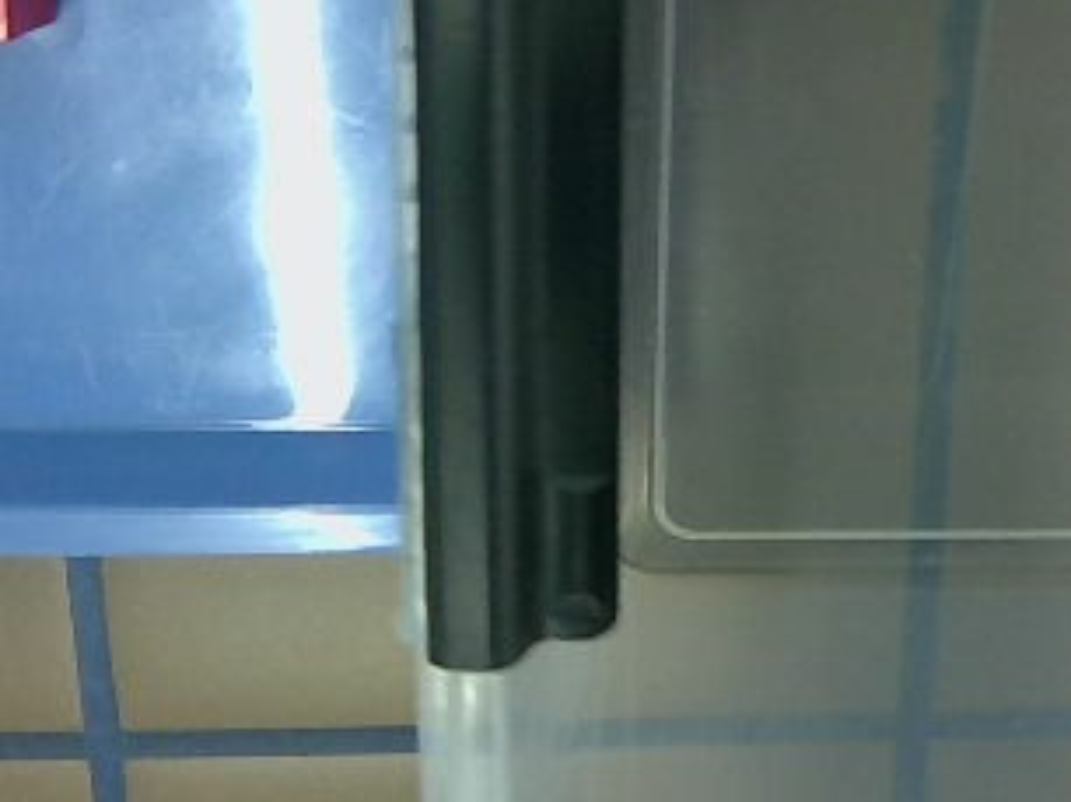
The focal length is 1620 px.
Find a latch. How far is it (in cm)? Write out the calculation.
Location: (512, 99)
Opposite edges: (405, 73), (622, 68)
Span in the image = √((622 − 405)² + (73 − 68)²) = 217 px
Actual span ≈ 3.3 cm
Distance = focal length × actual span ÷ span in the image = 1620 × 3.3 ÷ 217 = 24.6 cm
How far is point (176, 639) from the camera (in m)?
0.471
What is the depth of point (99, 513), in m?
0.430
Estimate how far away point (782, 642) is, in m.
0.474
